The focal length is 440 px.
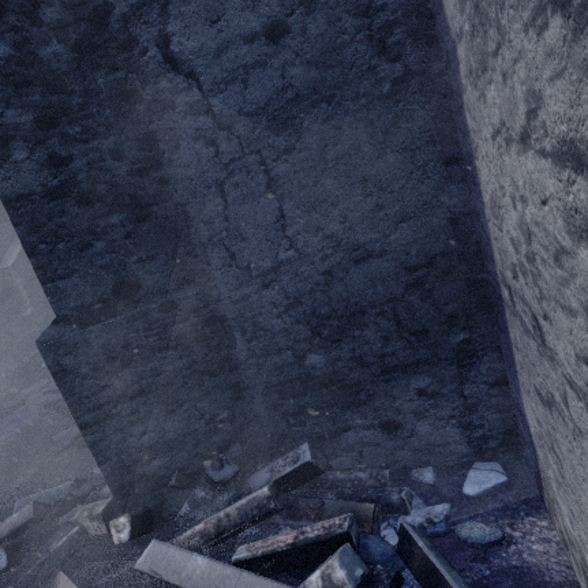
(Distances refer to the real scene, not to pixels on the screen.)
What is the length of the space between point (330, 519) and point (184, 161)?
3109 mm

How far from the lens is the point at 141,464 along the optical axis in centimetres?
389

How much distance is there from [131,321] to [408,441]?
271 centimetres

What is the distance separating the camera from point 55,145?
3.61 metres

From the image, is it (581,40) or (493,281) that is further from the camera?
(493,281)

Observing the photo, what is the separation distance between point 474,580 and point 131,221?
379 centimetres

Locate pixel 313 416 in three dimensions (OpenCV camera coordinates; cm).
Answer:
(19, 119, 410)

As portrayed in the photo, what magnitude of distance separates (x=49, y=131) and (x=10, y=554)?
3.72m

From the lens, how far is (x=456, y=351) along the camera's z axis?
3.63m

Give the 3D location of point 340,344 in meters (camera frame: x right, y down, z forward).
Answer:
(0.42, 0.47, 3.87)

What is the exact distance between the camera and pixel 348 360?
3885 mm

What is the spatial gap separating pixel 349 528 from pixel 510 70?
287cm

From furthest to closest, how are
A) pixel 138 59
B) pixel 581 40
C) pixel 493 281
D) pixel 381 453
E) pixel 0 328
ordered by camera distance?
pixel 0 328
pixel 381 453
pixel 138 59
pixel 493 281
pixel 581 40

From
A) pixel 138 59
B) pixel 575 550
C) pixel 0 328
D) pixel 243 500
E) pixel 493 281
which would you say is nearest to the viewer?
pixel 575 550

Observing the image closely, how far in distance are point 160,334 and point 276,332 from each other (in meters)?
1.03

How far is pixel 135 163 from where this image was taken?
3.85 meters

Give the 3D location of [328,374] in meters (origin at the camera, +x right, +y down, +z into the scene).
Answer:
(0.32, 0.76, 3.96)

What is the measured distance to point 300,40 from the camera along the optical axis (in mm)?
3414

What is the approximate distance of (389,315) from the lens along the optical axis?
12.1 feet

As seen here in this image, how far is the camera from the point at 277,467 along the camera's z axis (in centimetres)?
382

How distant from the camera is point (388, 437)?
396 centimetres

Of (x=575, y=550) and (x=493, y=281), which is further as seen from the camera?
(x=493, y=281)

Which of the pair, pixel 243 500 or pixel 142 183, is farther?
pixel 142 183
